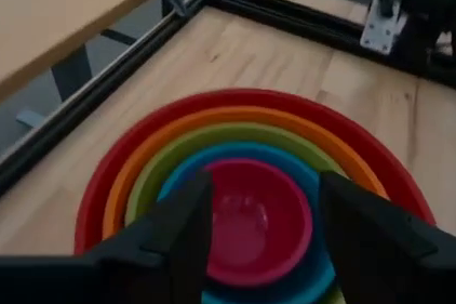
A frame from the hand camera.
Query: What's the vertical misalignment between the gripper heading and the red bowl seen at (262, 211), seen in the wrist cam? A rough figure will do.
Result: 5 inches down
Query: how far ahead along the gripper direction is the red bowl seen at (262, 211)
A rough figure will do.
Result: 7 inches
